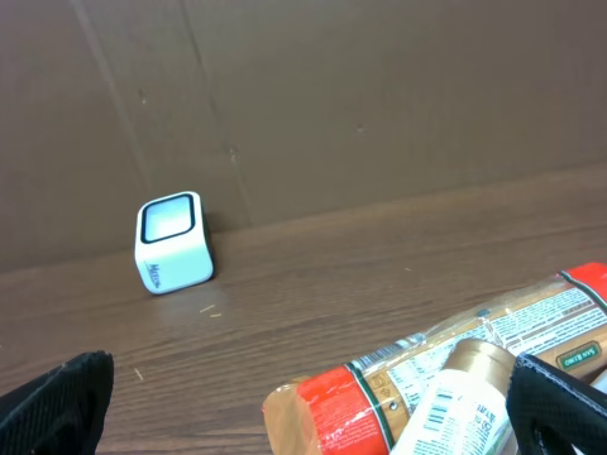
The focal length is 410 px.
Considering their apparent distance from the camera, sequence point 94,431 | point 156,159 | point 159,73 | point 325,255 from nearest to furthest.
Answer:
point 94,431
point 325,255
point 159,73
point 156,159

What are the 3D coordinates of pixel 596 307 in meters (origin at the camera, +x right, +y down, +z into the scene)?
(0.206, 0.056, 0.284)

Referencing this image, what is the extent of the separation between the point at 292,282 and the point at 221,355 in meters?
0.12

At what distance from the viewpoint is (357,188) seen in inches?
24.28

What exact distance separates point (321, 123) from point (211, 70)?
0.17 metres

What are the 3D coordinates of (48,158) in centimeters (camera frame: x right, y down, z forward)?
(-39.6, -10.7, 63.7)

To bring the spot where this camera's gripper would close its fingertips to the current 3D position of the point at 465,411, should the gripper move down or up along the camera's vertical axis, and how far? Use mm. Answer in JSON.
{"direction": "down", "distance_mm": 63}

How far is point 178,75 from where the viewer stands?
0.57m

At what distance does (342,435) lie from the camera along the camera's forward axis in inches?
9.84

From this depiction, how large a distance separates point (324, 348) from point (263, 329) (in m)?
0.07

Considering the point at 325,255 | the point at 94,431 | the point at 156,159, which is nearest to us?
the point at 94,431

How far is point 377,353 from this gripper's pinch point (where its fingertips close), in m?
0.23

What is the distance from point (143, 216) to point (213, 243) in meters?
0.12

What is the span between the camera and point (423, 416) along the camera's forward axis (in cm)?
22.4

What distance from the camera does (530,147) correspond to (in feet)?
1.87

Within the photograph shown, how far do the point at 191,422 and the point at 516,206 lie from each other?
0.44 metres

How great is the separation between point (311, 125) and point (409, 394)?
410mm

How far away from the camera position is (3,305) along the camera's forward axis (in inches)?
24.13

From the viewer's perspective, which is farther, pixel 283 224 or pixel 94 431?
pixel 283 224

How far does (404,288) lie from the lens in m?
0.42

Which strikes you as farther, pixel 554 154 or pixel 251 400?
pixel 554 154

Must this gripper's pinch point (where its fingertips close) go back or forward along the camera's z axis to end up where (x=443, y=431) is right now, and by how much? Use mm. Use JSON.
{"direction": "forward", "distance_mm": 116}

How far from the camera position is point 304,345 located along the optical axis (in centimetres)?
38.0

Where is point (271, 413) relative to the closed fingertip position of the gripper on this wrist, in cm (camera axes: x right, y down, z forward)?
(-2.5, 10.4, 21.0)

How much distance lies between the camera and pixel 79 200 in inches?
26.22

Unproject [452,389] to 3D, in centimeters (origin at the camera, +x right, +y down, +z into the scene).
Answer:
(8.3, 9.1, 22.7)

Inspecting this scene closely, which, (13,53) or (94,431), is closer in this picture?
(94,431)
